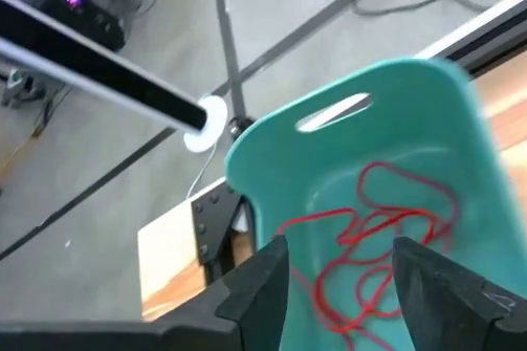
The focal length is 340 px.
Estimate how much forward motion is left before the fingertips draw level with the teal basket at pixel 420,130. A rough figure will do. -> 4 in
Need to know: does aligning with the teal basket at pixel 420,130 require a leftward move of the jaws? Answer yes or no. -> no
